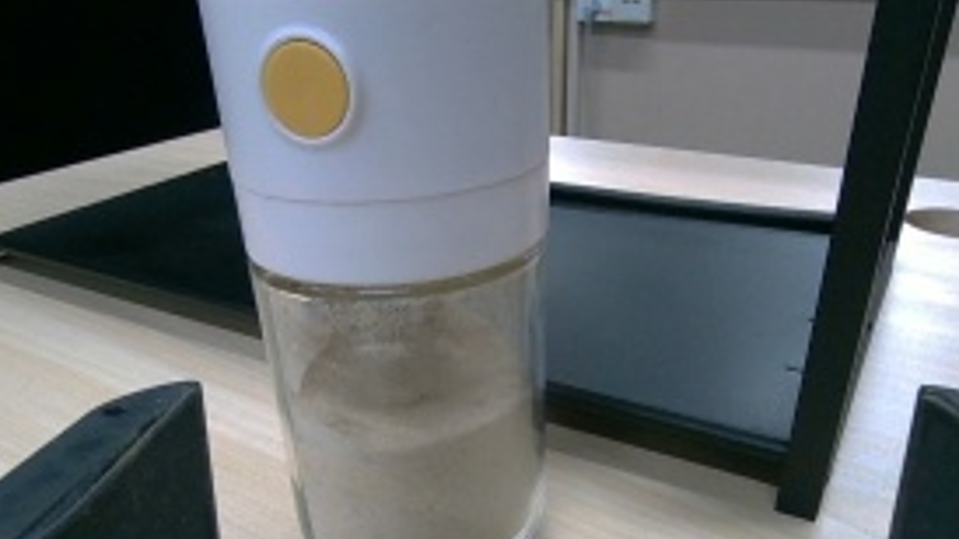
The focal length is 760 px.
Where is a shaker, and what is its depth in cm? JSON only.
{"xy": [393, 292], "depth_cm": 13.4}
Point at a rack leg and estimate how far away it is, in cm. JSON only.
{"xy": [859, 218], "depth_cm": 16.1}
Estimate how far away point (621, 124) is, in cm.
157.1
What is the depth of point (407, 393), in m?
0.14
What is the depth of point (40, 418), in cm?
25.8
